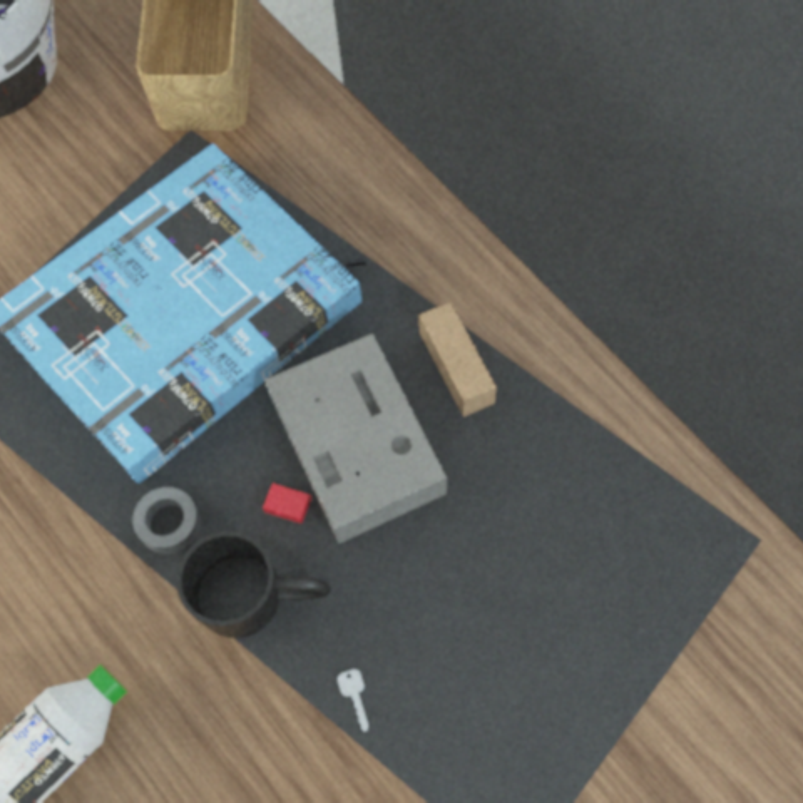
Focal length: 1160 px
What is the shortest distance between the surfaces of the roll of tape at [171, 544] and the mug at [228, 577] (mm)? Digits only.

26

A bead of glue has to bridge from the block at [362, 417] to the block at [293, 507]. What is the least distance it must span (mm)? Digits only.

5

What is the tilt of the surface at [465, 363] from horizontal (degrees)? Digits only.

0

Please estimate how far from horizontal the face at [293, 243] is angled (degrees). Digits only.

0

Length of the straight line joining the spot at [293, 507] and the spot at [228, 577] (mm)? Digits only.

77

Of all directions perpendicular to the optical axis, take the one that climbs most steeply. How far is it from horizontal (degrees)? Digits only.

23

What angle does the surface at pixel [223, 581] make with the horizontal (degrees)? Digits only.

0

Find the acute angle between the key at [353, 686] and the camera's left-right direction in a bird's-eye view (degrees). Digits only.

72

